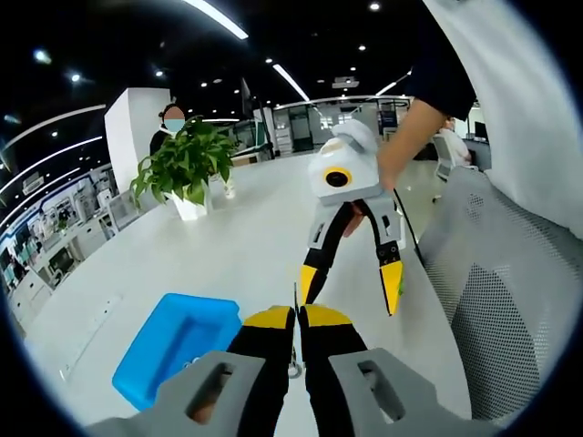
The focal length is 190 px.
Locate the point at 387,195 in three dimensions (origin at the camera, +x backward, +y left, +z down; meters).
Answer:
(-0.195, -0.103, -0.027)

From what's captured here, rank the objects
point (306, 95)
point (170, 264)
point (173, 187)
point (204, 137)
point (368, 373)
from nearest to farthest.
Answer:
point (368, 373) < point (170, 264) < point (173, 187) < point (204, 137) < point (306, 95)

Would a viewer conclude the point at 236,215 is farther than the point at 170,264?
Yes

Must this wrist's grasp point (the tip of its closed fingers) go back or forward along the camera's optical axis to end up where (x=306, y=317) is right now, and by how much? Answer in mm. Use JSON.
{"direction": "back", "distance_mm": 20}

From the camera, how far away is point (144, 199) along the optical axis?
2.191 m

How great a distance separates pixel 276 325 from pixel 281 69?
4.653m

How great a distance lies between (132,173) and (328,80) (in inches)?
203.55

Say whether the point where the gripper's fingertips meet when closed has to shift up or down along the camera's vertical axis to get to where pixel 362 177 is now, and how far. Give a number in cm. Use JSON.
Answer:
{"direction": "up", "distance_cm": 10.1}

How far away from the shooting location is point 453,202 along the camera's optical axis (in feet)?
0.725

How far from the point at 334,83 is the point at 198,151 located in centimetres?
565.2

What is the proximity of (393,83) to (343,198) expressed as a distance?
20.991 feet

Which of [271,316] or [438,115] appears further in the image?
[438,115]

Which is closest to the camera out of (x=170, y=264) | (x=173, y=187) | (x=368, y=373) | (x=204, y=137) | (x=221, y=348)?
(x=368, y=373)

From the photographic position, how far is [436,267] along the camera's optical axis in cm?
23.6

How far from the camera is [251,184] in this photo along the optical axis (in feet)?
3.056

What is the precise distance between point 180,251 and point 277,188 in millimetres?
469

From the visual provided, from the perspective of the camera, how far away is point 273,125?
5.326 m

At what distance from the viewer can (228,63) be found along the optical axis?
2.567 m

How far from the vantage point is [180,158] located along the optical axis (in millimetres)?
458

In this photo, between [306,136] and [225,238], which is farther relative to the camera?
[306,136]

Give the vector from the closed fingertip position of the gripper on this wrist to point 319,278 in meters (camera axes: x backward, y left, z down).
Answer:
(-0.088, -0.023, 0.006)

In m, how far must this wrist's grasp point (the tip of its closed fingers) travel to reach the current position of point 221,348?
0.104

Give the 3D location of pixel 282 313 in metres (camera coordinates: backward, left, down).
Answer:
(-0.097, 0.007, 0.052)

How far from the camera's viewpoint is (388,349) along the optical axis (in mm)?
152

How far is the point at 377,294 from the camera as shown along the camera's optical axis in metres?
0.226

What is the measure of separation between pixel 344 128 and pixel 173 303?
0.307m

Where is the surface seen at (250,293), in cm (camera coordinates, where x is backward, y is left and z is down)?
(-27.1, 6.6, 11.2)
